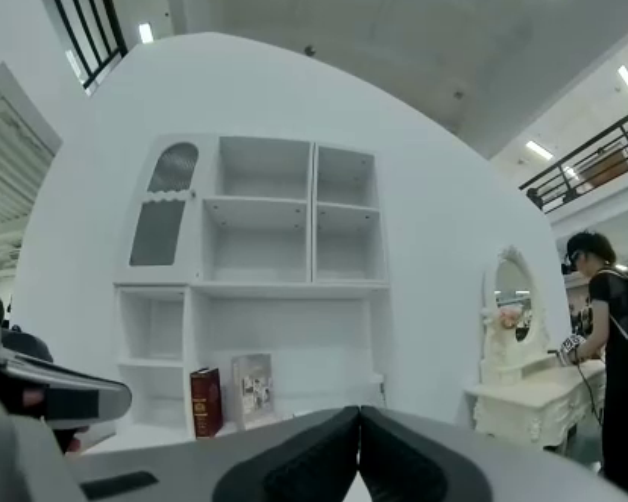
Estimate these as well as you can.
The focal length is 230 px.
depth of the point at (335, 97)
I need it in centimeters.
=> About 151.9 centimeters.
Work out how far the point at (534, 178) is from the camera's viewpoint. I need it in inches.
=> About 129.4 inches.
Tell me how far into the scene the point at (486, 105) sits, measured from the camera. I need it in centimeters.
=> About 385.8 centimeters.
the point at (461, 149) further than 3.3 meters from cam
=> No.
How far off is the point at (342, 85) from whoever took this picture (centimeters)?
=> About 160.6 centimeters.
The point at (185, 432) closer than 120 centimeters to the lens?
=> Yes.
